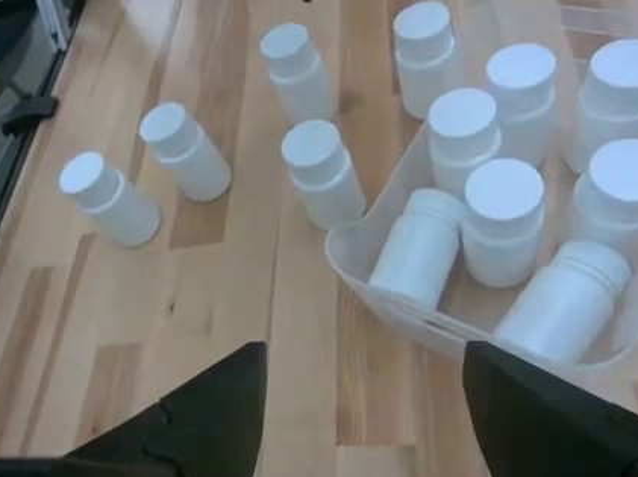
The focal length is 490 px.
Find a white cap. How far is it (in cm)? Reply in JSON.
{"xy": [434, 29], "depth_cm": 30.4}
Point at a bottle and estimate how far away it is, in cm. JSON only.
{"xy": [172, 130], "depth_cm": 32.8}
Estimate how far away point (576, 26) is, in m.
0.365
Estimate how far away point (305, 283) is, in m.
0.327
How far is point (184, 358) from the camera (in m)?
0.327
